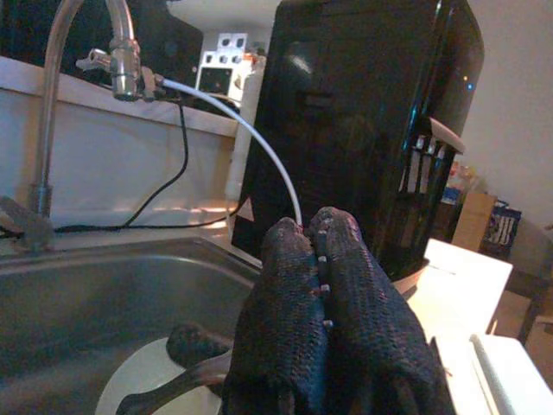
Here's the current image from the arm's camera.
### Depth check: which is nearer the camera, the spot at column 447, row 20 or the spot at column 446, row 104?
The spot at column 447, row 20.

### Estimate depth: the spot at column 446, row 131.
Its depth is about 20.0 inches.

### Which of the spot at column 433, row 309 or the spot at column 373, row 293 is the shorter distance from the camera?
It looks like the spot at column 373, row 293 is nearer.

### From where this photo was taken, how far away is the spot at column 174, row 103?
23.6 inches or so.

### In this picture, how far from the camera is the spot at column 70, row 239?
Maybe 20.2 inches.

